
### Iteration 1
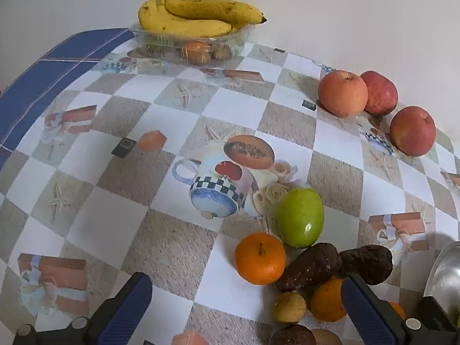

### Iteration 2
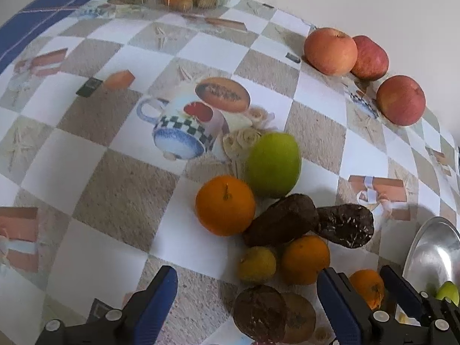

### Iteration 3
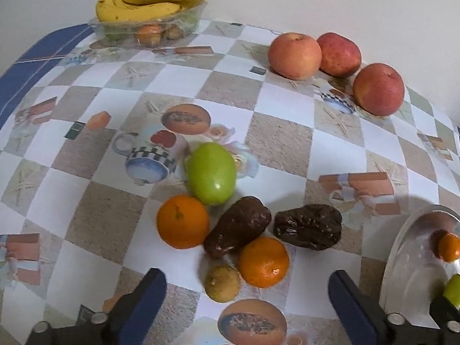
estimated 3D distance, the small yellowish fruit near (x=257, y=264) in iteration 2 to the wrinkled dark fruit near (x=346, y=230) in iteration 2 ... 79 millimeters
